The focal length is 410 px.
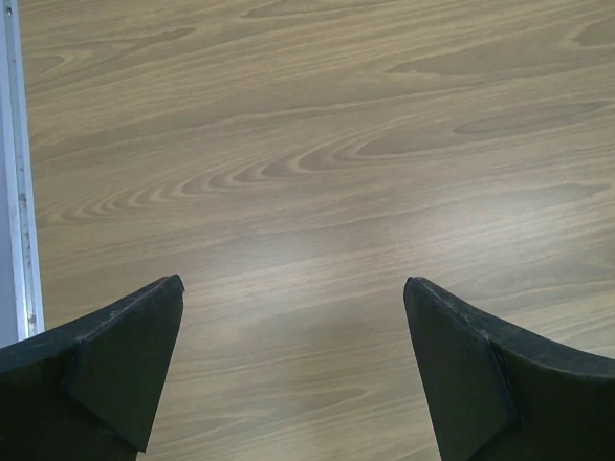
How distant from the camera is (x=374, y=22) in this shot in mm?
414

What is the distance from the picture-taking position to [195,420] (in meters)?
0.35

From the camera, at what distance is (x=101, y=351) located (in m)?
0.09

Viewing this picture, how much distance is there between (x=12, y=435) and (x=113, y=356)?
3.3 centimetres

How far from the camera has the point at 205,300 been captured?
14.49 inches

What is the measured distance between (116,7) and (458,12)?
0.35 meters

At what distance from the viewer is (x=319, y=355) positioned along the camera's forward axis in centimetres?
35.7

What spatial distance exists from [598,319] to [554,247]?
7.2 centimetres

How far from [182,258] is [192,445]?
6.41 inches

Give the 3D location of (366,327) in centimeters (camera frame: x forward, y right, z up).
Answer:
(36.1, 5.2, -8.6)

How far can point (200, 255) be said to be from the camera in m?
0.38

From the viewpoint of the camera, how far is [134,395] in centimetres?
10.9

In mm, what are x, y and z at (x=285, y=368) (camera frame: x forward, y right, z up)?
(356, -19, -121)

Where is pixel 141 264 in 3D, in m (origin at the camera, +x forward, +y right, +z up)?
(0.375, -0.152, -0.031)

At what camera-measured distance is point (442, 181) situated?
38.3cm

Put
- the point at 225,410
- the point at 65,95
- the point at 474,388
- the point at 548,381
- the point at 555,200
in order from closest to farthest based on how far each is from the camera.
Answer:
the point at 548,381 < the point at 474,388 < the point at 225,410 < the point at 555,200 < the point at 65,95

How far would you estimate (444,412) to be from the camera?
0.11 meters

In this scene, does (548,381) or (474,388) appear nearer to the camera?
(548,381)

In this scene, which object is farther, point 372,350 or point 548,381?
point 372,350

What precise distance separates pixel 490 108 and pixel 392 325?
229 millimetres

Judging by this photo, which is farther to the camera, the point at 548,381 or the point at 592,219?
the point at 592,219

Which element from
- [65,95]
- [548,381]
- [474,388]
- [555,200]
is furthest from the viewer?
[65,95]

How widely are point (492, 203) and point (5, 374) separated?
0.39 m
